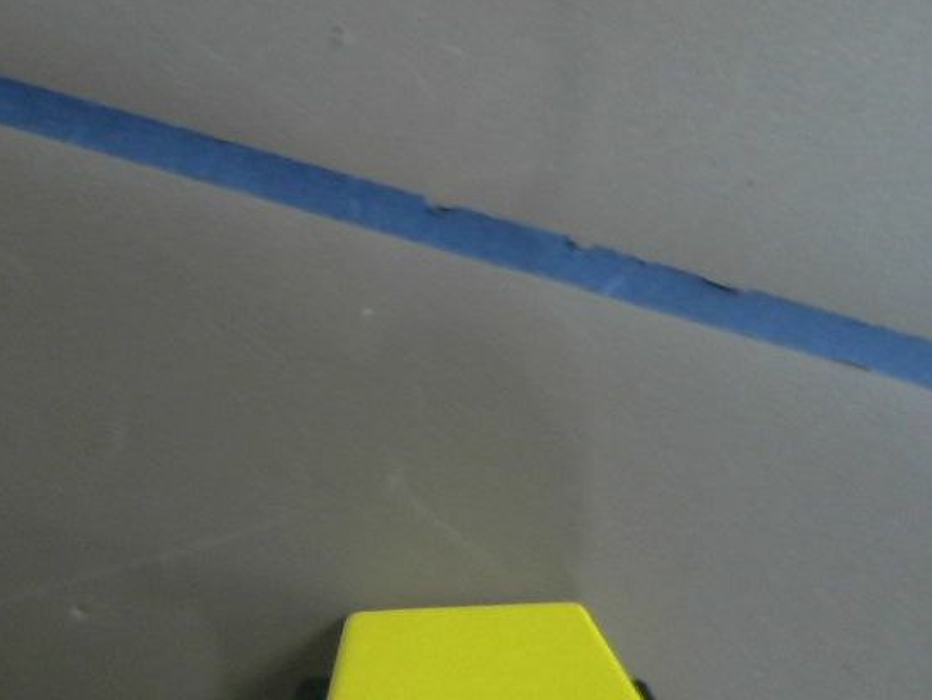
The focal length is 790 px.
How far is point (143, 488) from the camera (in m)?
0.162
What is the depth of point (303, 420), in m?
0.163
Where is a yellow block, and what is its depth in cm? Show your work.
Location: (513, 649)
Edge pixels: (340, 651), (610, 651)
Size in pixels = 610 - 340 = 270 px
Real size ~ 4.8 cm
Distance = focal length * real size / size in pixels = 790 * 4.8 / 270 = 14.0 cm
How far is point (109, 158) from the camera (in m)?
0.164
